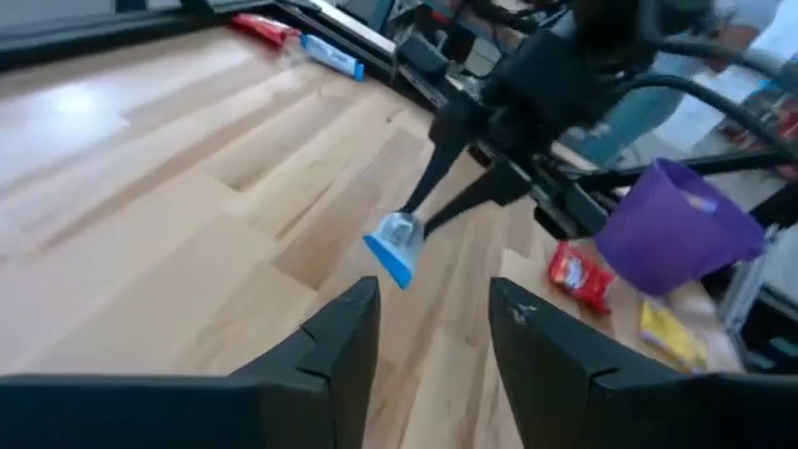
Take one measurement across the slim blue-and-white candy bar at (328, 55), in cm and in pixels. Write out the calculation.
Physical size ~ 9.1 cm
Endpoints: (301, 39), (363, 75)
Size in pixels = sqrt((363 - 301)**2 + (75 - 39)**2) = 72 px
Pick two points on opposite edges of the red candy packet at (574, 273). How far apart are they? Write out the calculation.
Physical size ~ 6.4 cm
Endpoints: (552, 258), (605, 293)
Size in pixels = sqrt((605 - 552)**2 + (293 - 258)**2) = 64 px
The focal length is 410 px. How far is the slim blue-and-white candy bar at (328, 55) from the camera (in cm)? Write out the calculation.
Depth = focal length * physical size / size in pixels = 410 * 9.1 / 72 = 51.8 cm
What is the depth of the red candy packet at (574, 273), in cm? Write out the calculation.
Depth = focal length * physical size / size in pixels = 410 * 6.4 / 64 = 41.0 cm
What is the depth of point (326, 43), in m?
0.535
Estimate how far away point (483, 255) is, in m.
0.393
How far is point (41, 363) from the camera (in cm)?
18.3
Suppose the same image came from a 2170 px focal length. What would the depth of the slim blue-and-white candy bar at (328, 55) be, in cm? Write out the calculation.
Depth = focal length * physical size / size in pixels = 2170 * 9.1 / 72 = 274.3 cm
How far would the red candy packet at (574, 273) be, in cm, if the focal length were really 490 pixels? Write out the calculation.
Depth = focal length * physical size / size in pixels = 490 * 6.4 / 64 = 49.0 cm
